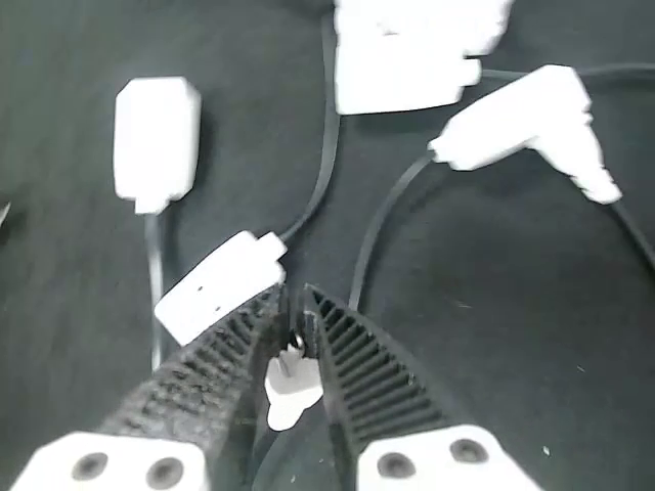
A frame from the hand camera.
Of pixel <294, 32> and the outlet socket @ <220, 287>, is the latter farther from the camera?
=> no
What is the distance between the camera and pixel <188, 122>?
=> 21.6cm
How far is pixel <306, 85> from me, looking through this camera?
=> 22.5cm
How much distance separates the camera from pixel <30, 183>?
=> 23.5cm
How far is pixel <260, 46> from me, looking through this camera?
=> 23.0cm
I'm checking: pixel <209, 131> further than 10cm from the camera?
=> yes
